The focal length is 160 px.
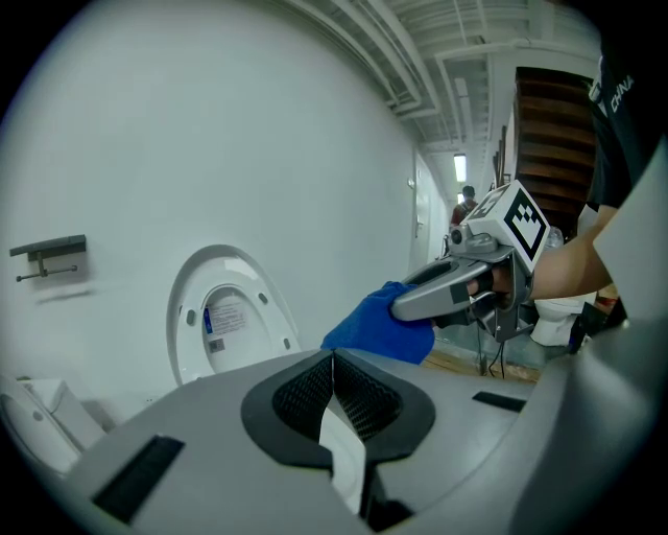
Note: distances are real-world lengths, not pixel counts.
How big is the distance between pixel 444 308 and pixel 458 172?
397.0 cm

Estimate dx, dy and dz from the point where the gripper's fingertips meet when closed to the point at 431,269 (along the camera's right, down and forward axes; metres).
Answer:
(0.121, -0.051, 0.080)

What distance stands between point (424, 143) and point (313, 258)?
9.272ft

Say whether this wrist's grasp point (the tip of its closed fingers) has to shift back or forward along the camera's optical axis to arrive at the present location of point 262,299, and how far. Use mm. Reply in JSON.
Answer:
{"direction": "forward", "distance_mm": 402}

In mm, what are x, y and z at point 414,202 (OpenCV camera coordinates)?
(1119, -906, 1961)

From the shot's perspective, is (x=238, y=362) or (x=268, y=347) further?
(x=268, y=347)

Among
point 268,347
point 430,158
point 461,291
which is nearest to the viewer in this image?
point 461,291

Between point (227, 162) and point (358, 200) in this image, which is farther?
point (358, 200)

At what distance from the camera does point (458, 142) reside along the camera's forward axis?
1.653 m

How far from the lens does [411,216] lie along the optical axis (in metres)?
1.907

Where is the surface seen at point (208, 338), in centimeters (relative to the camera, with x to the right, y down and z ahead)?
(-39.4, 22.1, 39.4)

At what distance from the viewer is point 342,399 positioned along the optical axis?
0.286 ft

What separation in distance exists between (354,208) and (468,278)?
100.5 cm

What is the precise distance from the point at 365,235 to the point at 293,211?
2.076 feet

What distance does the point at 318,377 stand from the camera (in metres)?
0.083

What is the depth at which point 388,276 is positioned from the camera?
5.153ft

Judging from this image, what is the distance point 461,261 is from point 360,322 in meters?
0.132

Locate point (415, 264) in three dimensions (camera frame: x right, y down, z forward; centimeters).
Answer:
(125.4, -4.1, 226.4)

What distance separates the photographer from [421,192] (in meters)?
2.137

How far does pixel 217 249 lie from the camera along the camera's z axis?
1.426 ft

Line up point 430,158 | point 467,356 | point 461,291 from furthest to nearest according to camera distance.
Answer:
point 430,158 > point 467,356 > point 461,291

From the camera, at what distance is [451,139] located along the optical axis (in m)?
1.682

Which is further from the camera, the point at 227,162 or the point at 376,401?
the point at 227,162

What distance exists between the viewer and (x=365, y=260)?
1206 mm

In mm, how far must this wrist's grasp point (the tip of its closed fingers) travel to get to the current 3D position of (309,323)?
812

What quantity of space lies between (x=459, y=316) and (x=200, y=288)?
592 millimetres

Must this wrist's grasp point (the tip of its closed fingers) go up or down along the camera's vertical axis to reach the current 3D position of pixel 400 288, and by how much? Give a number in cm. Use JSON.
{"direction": "up", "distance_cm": 3.0}
